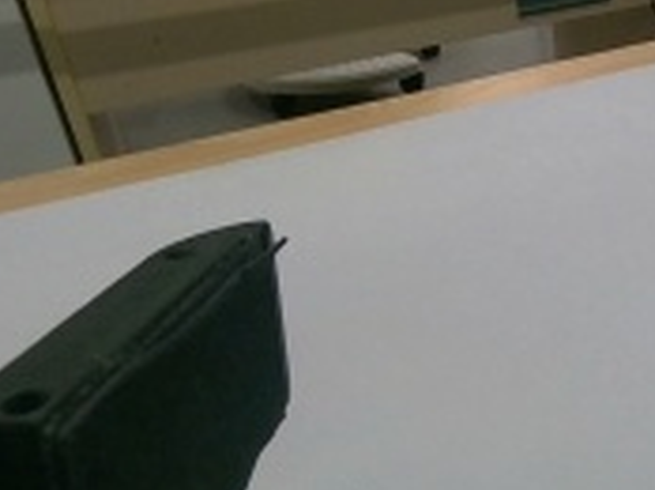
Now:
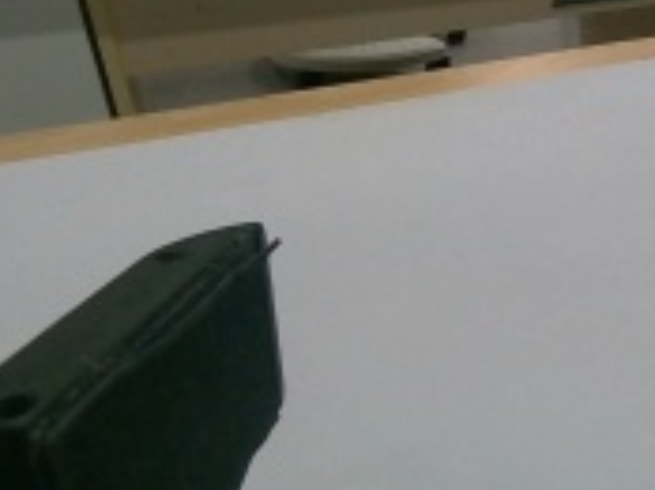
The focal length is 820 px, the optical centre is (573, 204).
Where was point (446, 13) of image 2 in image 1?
[412, 31]
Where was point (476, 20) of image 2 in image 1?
[447, 35]
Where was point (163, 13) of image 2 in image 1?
[122, 47]
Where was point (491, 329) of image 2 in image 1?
[360, 400]
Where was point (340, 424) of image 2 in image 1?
out of view
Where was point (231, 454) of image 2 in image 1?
on the gripper
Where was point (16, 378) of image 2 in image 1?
on the gripper
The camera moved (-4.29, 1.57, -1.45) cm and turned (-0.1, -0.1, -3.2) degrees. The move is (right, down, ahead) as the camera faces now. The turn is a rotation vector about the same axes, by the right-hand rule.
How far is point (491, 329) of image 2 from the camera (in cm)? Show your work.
Match in image 1: (360, 400)
Lens distortion: small
With the camera's turn undone = (360, 400) rotated by (0.1, 0.1, 3.2) degrees = (351, 386)
Parallax in x = 351 - 491 = -140 px
Pixels from centre = 351 - 573 = -222 px
Depth = (focal length * move right - pixels from centre * move ahead) / parallax = (820 * (-4.29) - (-222) * (-1.45)) / (-140) = (-3517.8 - 321.9) / (-140) = -3839.7 / (-140) = 27.4 cm
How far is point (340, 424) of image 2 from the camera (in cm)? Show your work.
Match in image 1: out of view, so can't triangulate
Depth by eye ~ 23.3 cm
